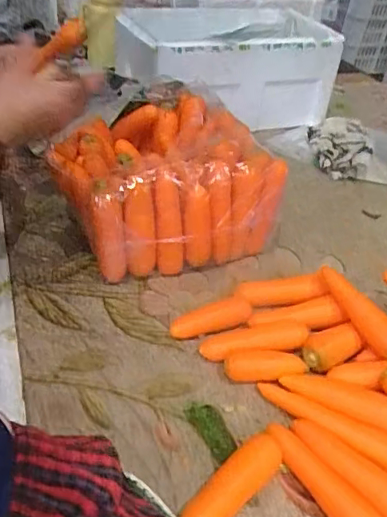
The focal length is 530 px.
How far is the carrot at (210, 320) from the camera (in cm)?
69.0
